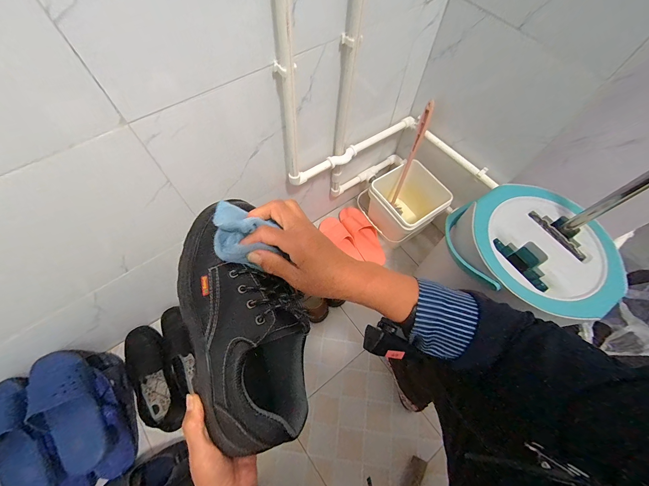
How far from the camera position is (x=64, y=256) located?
2.534 feet

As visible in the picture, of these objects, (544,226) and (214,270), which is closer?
(214,270)

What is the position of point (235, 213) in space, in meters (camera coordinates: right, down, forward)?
(-0.106, -0.036, 0.333)

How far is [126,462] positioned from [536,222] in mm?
1058

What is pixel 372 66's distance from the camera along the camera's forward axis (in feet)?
2.424

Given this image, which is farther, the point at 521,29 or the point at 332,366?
the point at 332,366

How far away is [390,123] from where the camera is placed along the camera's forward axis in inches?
32.53

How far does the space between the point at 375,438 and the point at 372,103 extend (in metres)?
0.919

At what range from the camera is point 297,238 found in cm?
29.4

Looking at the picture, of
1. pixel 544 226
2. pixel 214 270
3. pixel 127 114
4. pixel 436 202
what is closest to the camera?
pixel 214 270

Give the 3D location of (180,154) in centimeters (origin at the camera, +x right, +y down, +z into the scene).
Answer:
(-24.8, -15.3, 48.2)

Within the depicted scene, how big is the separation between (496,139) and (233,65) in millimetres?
674

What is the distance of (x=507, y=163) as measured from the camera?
782 millimetres

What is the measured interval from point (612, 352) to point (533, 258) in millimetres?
318

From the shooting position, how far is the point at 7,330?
66.2cm

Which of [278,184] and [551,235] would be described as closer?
[551,235]

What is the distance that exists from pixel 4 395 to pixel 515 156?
1.324 m

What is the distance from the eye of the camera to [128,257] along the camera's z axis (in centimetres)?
89.7

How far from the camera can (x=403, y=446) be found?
721 mm

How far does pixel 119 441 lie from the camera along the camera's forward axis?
2.120 ft

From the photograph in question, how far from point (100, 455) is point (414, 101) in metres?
1.129

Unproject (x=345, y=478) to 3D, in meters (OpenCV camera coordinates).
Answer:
(0.051, 0.576, 0.684)

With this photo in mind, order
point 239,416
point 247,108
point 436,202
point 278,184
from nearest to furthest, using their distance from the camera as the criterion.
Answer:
1. point 239,416
2. point 247,108
3. point 278,184
4. point 436,202
